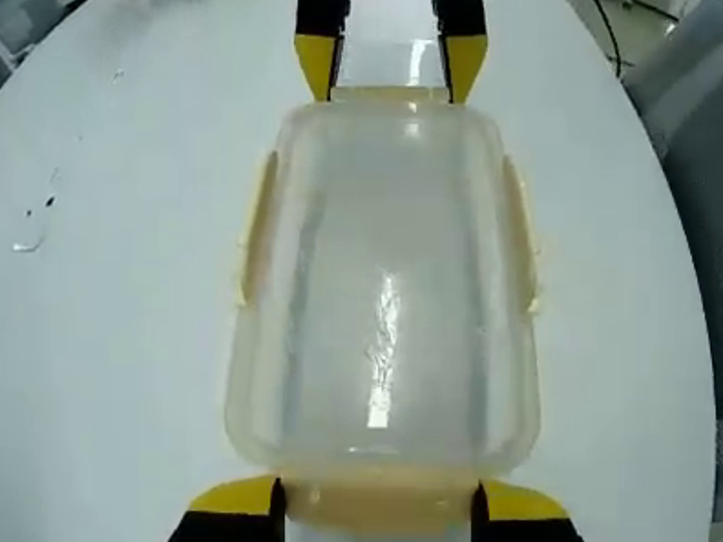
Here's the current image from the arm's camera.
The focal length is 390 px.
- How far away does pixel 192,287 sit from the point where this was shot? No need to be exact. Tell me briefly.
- Close to 0.24 m.
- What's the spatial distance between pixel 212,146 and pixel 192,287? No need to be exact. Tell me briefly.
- Looks like 0.13 m.
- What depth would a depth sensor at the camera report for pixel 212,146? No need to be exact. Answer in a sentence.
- It's roughly 0.30 m from the lens.
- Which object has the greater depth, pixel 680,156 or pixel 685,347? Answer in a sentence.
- Pixel 680,156 is farther.
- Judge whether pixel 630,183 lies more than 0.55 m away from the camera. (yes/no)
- no
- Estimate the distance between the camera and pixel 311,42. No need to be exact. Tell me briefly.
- Approximately 0.16 m.
